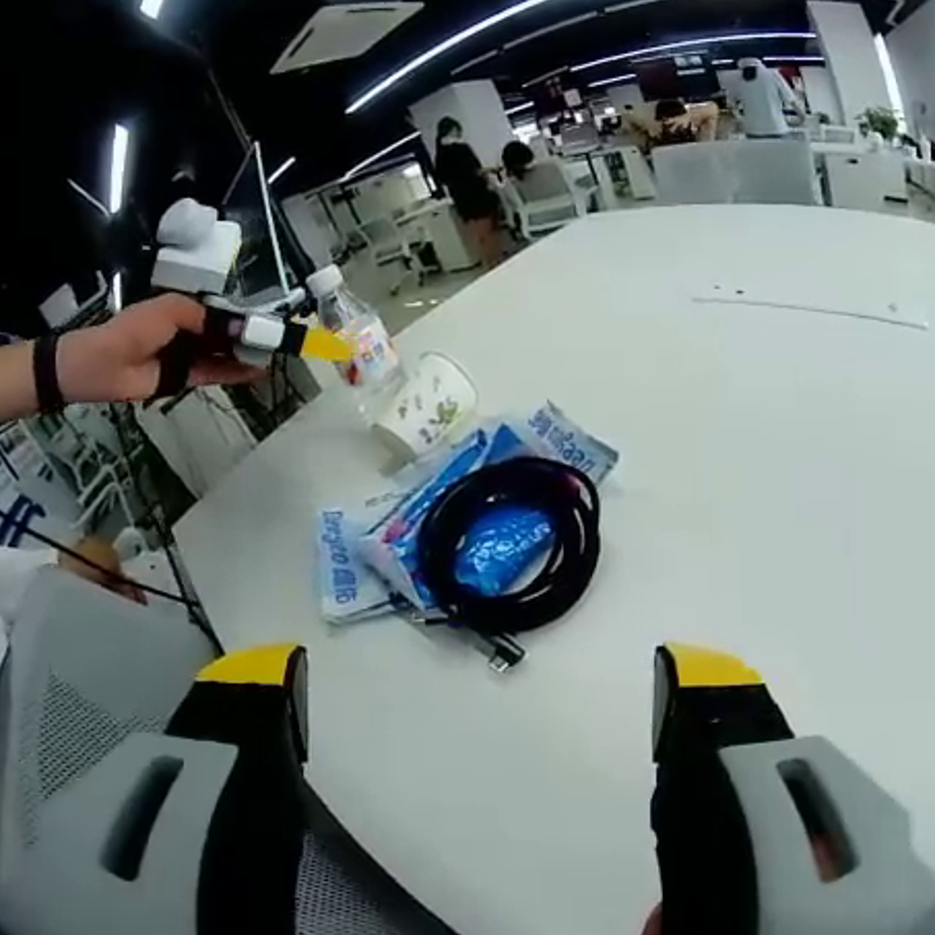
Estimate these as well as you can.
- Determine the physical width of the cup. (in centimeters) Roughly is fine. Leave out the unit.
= 5
